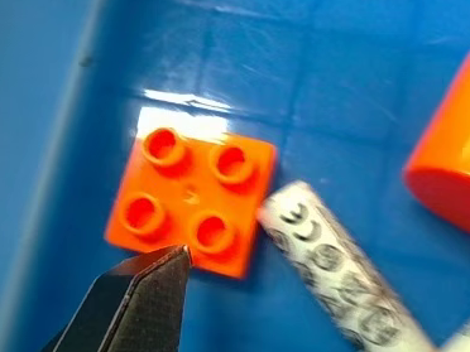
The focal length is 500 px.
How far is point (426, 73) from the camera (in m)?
0.128
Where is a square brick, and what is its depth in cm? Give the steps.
Position in the image: (191, 203)
Opposite edges: (125, 170), (260, 208)
Size in the image = √((260 − 125)² + (208 − 170)²) = 140 px
Physical size ≈ 3.2 cm
Distance from the camera = focal length × physical size / size in the image = 500 × 3.2 / 140 = 11.4 cm
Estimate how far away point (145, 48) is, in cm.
12.9
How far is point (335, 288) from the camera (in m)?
0.107
